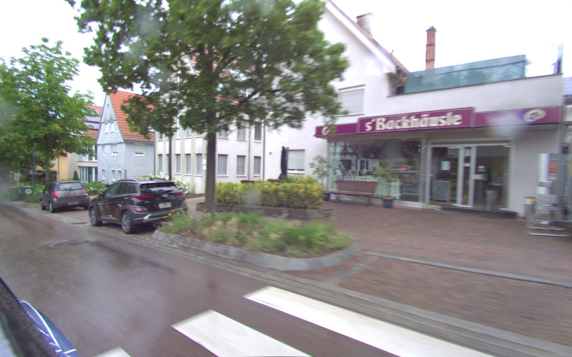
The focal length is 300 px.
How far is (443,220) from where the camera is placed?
8353 mm

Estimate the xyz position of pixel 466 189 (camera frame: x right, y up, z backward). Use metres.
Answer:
(7.91, -0.52, -12.70)

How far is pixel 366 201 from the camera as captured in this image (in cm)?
1223

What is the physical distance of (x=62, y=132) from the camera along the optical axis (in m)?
18.0

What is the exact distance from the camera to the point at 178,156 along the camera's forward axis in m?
23.9

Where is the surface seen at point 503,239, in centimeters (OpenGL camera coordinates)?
(473, -129, -633)

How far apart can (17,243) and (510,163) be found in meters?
16.3

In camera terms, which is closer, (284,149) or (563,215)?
(563,215)

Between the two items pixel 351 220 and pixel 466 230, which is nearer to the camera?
pixel 466 230

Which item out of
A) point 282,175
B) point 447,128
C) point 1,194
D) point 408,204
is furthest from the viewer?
point 1,194

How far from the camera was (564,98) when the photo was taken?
878 cm

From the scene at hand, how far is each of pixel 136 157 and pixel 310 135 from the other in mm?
22484

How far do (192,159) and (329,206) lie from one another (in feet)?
45.0

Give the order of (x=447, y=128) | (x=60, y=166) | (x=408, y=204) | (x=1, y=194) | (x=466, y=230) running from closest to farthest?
(x=466, y=230), (x=447, y=128), (x=408, y=204), (x=1, y=194), (x=60, y=166)

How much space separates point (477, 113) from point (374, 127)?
3.36m

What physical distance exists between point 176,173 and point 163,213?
1618 cm

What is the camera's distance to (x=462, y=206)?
1041 centimetres

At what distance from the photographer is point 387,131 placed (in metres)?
11.1

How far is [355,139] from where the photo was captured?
1252 centimetres

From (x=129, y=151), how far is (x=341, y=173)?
2460 cm

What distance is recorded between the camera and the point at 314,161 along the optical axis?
12.6 meters

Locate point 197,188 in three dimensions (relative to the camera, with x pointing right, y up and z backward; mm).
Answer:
(-6103, -805, -21570)

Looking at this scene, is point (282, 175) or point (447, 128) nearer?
point (447, 128)
